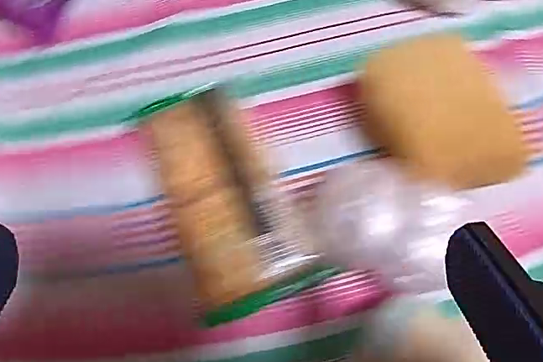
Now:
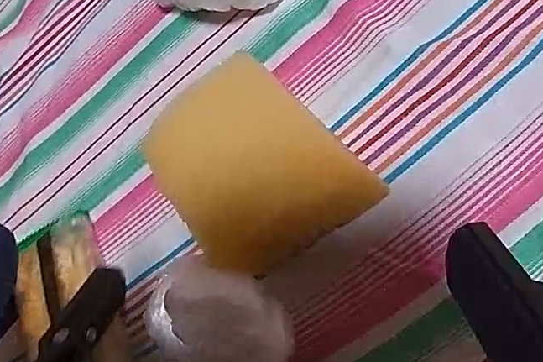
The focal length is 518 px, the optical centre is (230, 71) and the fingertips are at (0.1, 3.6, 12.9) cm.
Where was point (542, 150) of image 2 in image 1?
out of view
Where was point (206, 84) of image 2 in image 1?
[419, 44]
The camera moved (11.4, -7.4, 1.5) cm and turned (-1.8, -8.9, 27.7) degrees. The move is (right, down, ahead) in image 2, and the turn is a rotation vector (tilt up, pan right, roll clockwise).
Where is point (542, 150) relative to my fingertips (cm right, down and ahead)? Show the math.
Same point in image 1: out of view, so can't triangulate
Estimated depth ≈ 14.8 cm
Right of the camera ≈ 10.4 cm
Down from the camera ≈ 2.6 cm
From the fingertips = (right, down, depth) - fingertips = (10.4, 2.6, 14.8) - (0.1, 3.6, 12.9) = (10.3, -1.0, 1.9) cm
Would closing now pinch that exact spot? no
